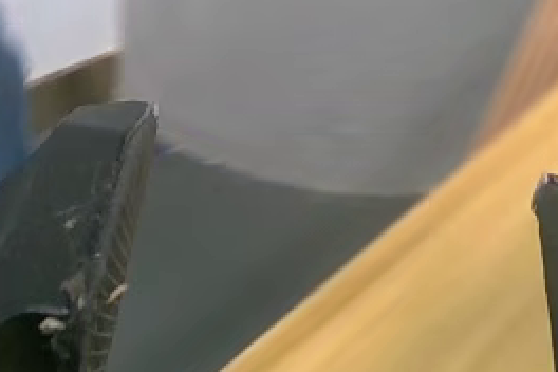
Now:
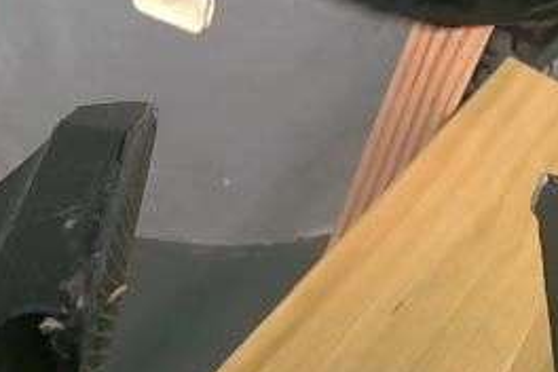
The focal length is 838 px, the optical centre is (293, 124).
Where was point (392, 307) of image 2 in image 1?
[519, 237]
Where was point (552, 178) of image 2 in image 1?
on the gripper
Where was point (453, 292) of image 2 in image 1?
out of view
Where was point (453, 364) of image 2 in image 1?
out of view
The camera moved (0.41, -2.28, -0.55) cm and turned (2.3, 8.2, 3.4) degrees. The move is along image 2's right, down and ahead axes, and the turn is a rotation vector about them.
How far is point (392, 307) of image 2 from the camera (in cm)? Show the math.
In image 1: (519, 237)
Lens distortion: small
With the camera's turn undone = (519, 237) rotated by (-2.3, -8.2, -3.4) degrees = (402, 258)
Shift in y = 258 − 307 = -49 px
Pixels from centre = 258 − 124 = 134 px
Depth = (focal length × move down − pixels from centre × move ahead) ÷ shift = (838 × (-2.28) − 134 × (-0.55)) ÷ (-49) = (-1910.64 − (-73.7)) ÷ (-49) = -1836.94 ÷ (-49) = 37.5 cm
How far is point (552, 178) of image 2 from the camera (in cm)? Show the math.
In image 1: it moves with the camera, so can't triangulate
Depth by eye ≈ 10.5 cm
